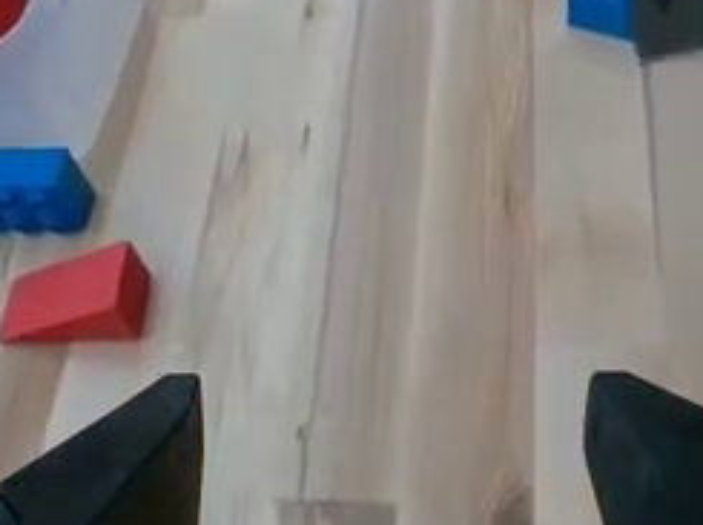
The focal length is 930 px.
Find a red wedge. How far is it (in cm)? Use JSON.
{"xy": [76, 294], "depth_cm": 35.3}
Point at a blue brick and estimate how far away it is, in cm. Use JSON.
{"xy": [4, 187], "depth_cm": 37.1}
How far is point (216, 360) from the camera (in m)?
0.347
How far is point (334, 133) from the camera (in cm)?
39.5
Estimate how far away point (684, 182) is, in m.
0.350
